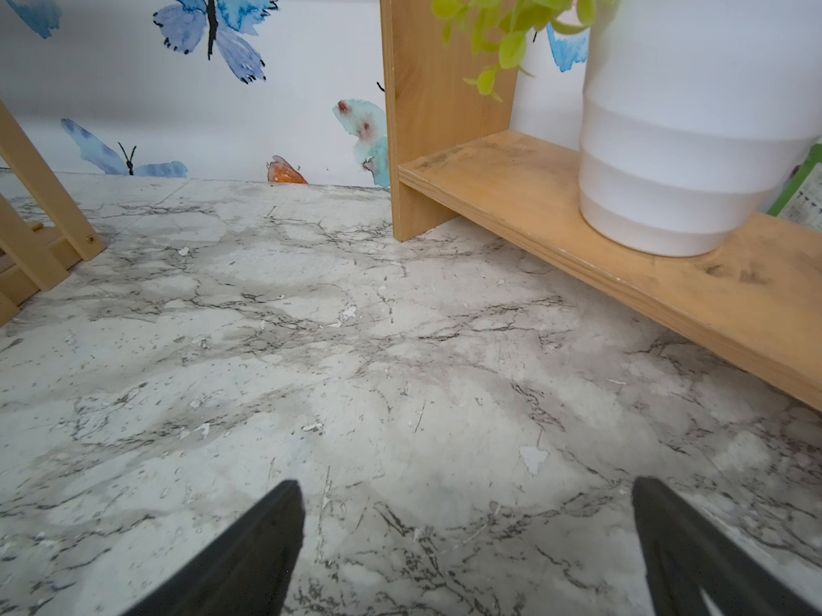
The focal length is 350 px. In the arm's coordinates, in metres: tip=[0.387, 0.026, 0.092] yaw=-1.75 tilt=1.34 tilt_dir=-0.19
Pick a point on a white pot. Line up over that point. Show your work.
White pot: at (713, 134)
Where the gripper would land: (451, 593)
Offset right in the picture ≈ 0.112 m
Offset up in the picture ≈ 0.128 m
Picture right, in the arm's axes = (cos(yaw), sin(yaw)) = (cos(-1.75), sin(-1.75)) = (-0.178, -0.984)
Picture up, in the arm's axes = (-sin(yaw), cos(yaw)) = (0.984, -0.178)
Move = offset right × picture right + offset up × picture up = 0.112 × (-0.178, -0.984) + 0.128 × (0.984, -0.178) = (0.106, -0.133) m
Goal = tip + move = (0.387, 0.026) + (0.106, -0.133) = (0.493, -0.107) m
Distance to move = √(0.106² + (-0.133)²) = 0.170 m
Lined up before the move (within 0.02 m)? 0.170 ≥ 0.02, so no
